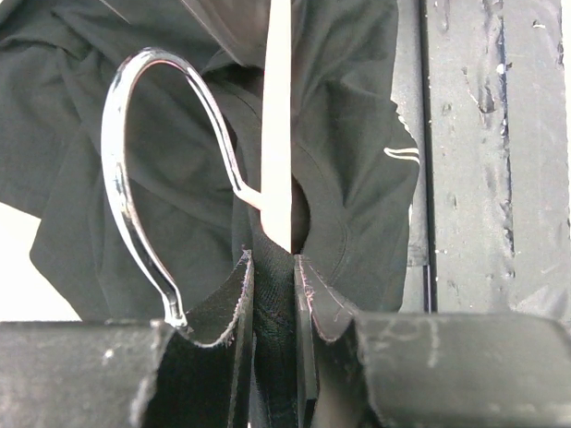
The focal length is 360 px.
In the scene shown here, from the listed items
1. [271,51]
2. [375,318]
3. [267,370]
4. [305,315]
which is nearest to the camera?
[375,318]

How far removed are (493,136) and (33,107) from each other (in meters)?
0.398

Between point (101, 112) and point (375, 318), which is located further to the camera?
point (101, 112)

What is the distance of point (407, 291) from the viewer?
299mm

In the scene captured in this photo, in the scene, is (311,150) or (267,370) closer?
(267,370)

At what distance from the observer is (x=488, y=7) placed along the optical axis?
298mm

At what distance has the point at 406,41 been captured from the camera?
0.314 meters

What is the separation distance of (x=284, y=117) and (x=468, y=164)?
212mm

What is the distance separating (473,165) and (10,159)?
15.98 inches

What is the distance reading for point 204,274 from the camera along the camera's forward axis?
0.951 feet

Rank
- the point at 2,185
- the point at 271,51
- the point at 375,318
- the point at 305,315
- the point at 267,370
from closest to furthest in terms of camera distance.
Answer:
the point at 375,318
the point at 305,315
the point at 267,370
the point at 271,51
the point at 2,185

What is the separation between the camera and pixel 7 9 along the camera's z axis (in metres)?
0.312

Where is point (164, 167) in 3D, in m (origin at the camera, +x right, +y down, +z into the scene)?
(-0.096, -0.037, 0.289)

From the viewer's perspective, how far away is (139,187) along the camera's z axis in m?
0.292

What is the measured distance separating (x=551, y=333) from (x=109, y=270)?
0.961 feet

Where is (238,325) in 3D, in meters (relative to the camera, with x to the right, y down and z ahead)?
(-0.010, 0.025, 0.081)

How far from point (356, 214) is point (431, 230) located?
7.0 cm

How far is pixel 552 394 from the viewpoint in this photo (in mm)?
30

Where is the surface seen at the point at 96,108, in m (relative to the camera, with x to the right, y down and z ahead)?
(-0.154, -0.086, 0.294)

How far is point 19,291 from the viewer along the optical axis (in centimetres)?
33.3

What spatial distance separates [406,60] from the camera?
31.3 centimetres

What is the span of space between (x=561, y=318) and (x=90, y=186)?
1.295 ft

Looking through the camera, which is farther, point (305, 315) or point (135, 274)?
point (135, 274)
